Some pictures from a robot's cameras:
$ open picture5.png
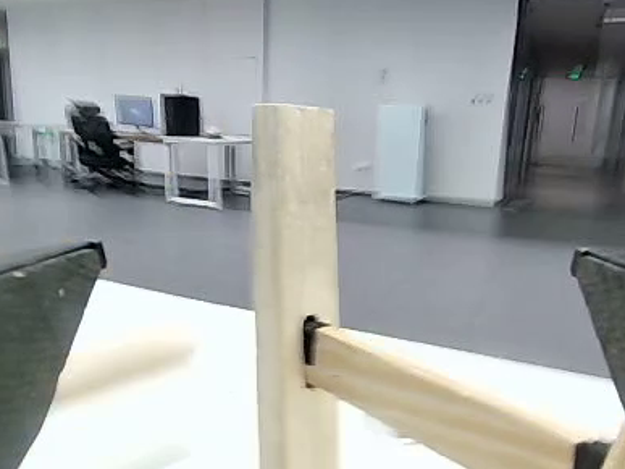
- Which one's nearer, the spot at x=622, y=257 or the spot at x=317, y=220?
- The spot at x=622, y=257.
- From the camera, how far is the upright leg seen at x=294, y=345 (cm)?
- 21.6 centimeters.
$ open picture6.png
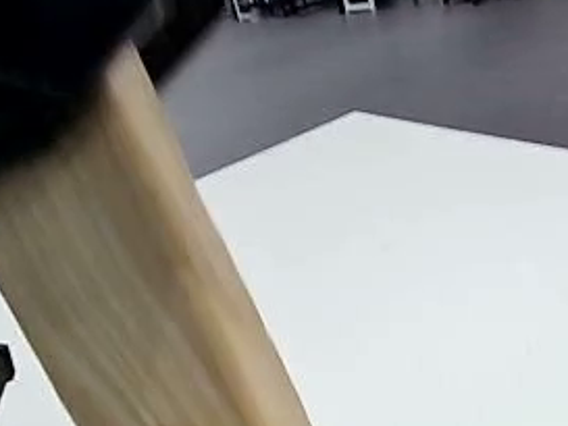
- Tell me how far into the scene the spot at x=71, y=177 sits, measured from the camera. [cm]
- 9.3 centimeters.
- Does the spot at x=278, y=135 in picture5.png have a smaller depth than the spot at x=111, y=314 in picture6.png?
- Nope.
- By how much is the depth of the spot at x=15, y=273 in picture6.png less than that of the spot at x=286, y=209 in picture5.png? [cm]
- 10.9 centimeters.
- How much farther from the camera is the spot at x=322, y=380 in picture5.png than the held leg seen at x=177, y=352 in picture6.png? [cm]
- 12.2 centimeters.
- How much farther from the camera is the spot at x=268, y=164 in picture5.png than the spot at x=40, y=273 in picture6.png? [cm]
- 10.9 centimeters.
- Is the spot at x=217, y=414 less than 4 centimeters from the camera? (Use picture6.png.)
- Nope.
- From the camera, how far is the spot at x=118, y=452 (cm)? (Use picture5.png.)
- 33.7 centimeters.
